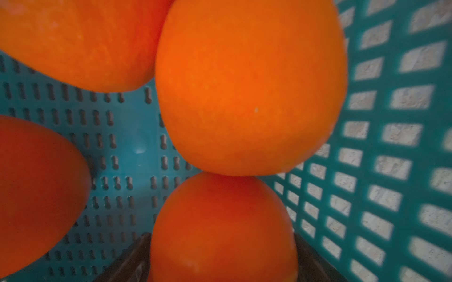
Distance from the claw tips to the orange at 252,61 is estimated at 8.9 centimeters.
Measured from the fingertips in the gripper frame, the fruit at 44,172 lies 8.9 centimeters left, 4.1 centimeters up and 0.2 centimeters forward.
